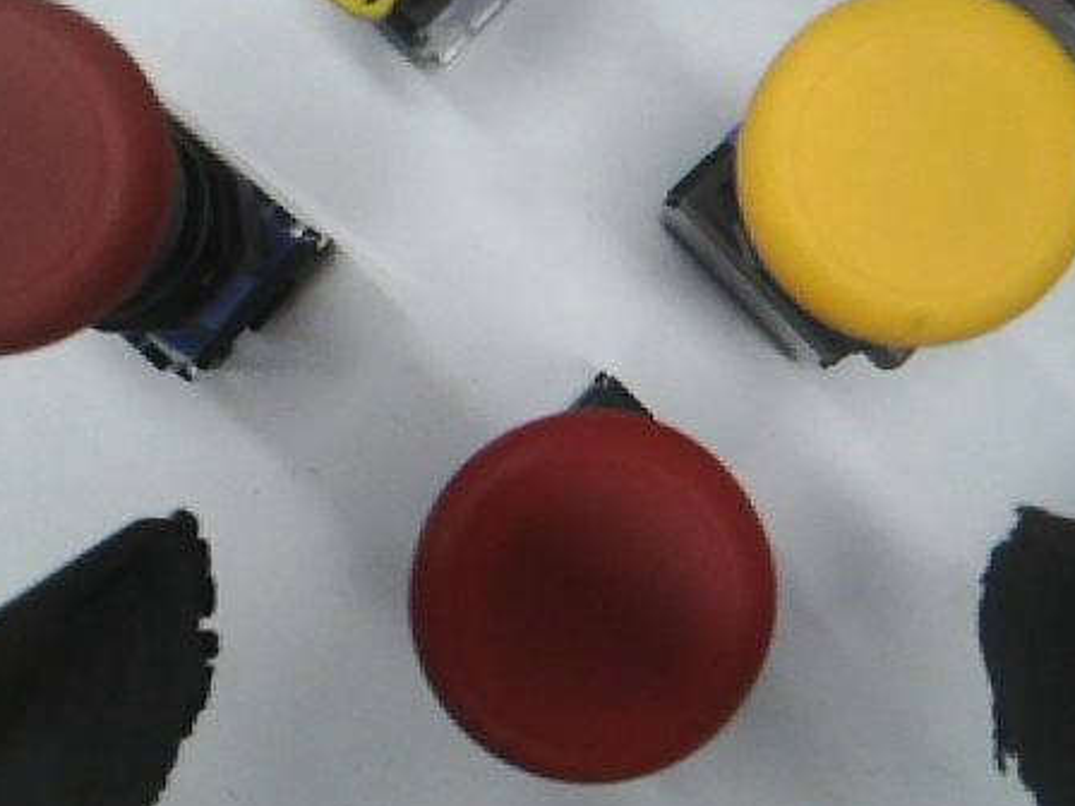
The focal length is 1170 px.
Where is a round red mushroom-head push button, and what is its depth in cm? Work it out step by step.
Pixel: (591, 588)
Endpoints: (461, 728), (723, 466)
Apparent span = sqrt((723 - 461)**2 + (728 - 466)**2) = 371 px
Physical span ~ 3.8 cm
Distance = focal length * physical span / apparent span = 1170 * 3.8 / 371 = 12.0 cm
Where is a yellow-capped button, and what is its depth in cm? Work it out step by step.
Pixel: (920, 159)
Endpoints: (790, 296), (1050, 36)
Apparent span = sqrt((1050 - 790)**2 + (296 - 36)**2) = 368 px
Physical span ~ 3.9 cm
Distance = focal length * physical span / apparent span = 1170 * 3.9 / 368 = 12.4 cm
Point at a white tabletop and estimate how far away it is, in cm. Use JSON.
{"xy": [627, 92], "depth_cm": 19.9}
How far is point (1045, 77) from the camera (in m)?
0.124
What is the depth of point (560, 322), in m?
0.198
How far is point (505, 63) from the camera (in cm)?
19.9
